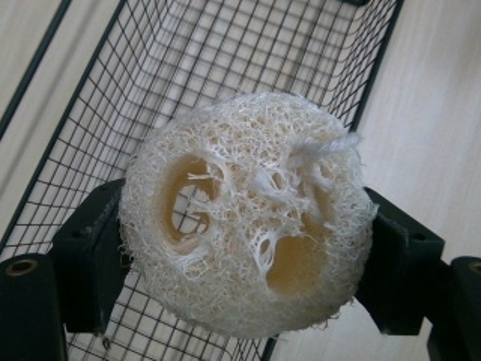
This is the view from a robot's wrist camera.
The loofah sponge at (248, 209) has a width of 4.9 cm.
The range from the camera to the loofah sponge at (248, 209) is 6.4 cm.
